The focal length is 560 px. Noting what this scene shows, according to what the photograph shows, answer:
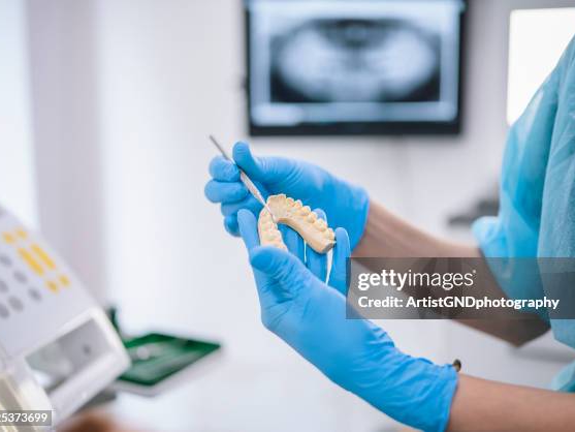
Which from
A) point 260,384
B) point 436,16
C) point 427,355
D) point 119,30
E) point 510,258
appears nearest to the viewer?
point 427,355

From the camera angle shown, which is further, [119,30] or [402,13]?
[119,30]

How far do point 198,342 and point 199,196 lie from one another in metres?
0.92

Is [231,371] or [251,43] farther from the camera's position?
[251,43]

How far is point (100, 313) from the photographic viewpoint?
0.79m

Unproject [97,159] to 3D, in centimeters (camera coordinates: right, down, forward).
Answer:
(-65, -19, 194)

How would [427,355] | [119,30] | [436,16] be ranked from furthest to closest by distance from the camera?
[119,30]
[436,16]
[427,355]

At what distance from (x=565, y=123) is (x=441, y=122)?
1.07 meters

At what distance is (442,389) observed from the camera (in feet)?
1.81

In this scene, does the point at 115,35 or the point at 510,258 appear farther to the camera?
the point at 115,35

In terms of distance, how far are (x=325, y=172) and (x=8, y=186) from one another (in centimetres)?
111

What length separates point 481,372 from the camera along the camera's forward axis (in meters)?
0.65

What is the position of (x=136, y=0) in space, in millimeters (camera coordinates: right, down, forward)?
(-492, -702, 1845)

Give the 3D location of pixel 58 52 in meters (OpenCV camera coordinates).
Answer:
(-0.71, -0.51, 1.75)

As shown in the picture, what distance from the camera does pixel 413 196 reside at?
1807 millimetres

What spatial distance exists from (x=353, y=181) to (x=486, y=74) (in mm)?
511

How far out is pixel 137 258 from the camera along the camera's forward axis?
6.40 ft

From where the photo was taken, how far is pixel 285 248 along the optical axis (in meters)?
0.55

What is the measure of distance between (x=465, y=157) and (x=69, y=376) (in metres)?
1.36

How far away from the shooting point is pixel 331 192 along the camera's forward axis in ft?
2.67

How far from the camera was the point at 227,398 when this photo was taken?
3.05ft

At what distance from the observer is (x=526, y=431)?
542 millimetres

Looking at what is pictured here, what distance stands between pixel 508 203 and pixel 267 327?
1.34 ft
